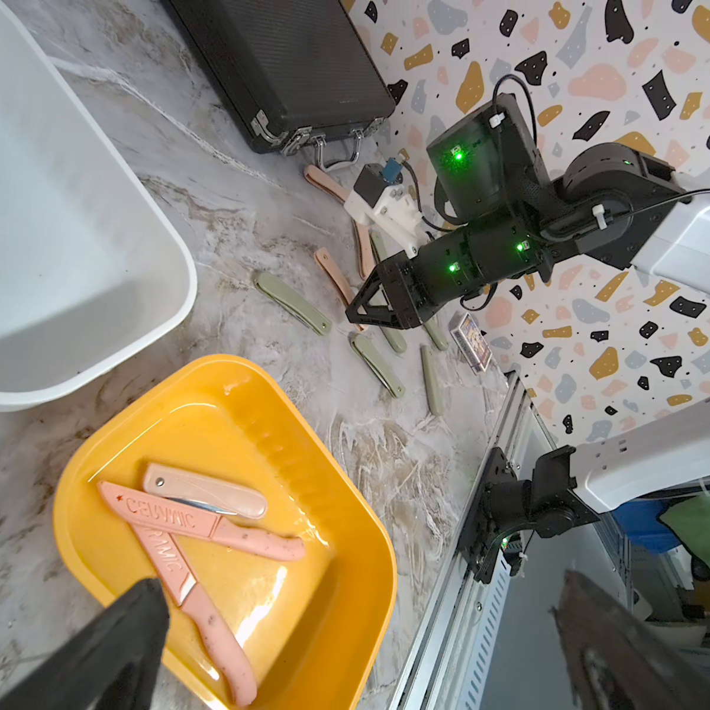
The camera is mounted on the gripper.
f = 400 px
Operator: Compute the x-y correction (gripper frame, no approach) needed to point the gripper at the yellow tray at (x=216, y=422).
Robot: 11.8cm left / 9.4cm down
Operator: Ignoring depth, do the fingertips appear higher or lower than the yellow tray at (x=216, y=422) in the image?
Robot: lower
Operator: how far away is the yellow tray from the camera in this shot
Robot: 32.3cm
